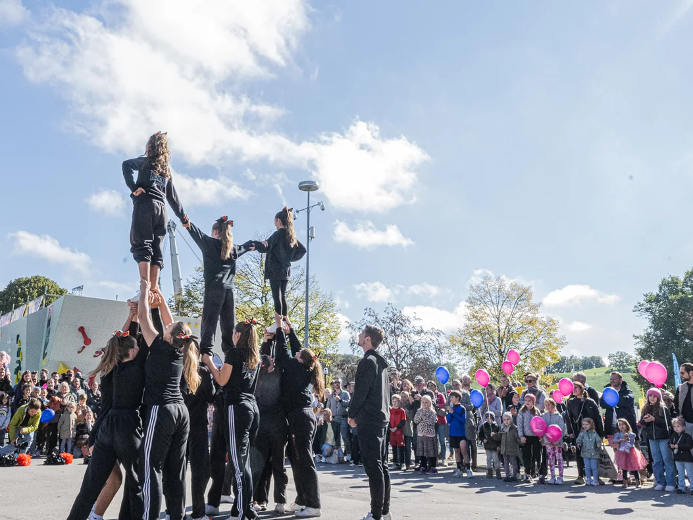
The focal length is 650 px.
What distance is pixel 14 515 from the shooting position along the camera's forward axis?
7.54 meters

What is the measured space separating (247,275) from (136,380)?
3035cm

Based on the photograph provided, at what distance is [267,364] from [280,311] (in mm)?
673

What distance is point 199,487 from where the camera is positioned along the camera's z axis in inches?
272

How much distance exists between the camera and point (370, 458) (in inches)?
296

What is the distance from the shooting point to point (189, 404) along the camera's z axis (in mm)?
7246

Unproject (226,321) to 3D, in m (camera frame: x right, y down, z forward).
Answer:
(-1.40, 0.70, 7.41)

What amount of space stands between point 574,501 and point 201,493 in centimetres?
634

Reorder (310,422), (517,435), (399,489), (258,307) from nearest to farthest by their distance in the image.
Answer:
(310,422) → (399,489) → (517,435) → (258,307)

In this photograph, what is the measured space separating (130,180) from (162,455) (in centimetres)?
293

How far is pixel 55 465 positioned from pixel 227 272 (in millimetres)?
9270

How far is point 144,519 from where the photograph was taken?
19.3 feet

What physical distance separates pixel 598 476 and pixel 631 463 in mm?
665

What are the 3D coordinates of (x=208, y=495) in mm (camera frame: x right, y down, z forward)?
(-1748, 2941, 8196)

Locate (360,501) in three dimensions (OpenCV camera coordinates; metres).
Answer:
(0.15, 3.37, 9.42)

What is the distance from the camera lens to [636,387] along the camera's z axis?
75293 millimetres

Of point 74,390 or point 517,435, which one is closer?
point 517,435

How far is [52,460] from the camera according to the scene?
48.2 feet

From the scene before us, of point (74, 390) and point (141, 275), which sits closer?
point (141, 275)

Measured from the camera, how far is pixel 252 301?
35742mm

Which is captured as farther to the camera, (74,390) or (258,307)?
(258,307)

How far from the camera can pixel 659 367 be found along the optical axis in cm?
1579

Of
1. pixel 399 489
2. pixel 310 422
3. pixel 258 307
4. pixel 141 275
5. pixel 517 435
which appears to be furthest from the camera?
pixel 258 307
